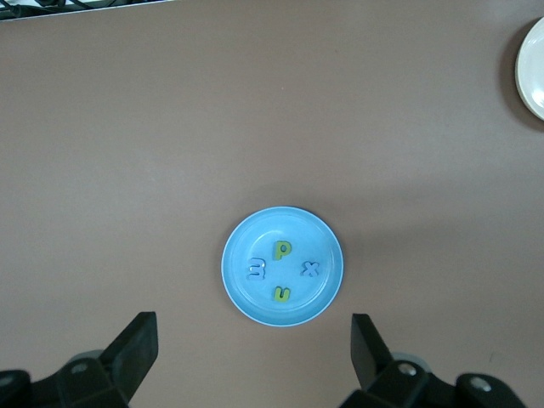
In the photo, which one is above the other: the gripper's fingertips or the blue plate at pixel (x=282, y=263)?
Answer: The blue plate at pixel (x=282, y=263) appears above the gripper's fingertips in the photo.
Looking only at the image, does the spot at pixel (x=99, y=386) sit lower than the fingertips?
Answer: Yes.
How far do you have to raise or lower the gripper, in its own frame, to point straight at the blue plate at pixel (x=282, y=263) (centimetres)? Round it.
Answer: It's 7 centimetres down.
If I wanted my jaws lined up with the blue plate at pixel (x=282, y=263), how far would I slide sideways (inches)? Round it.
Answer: Maybe 1 inch to the right.
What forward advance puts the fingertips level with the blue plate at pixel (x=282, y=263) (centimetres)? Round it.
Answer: 39 centimetres more.
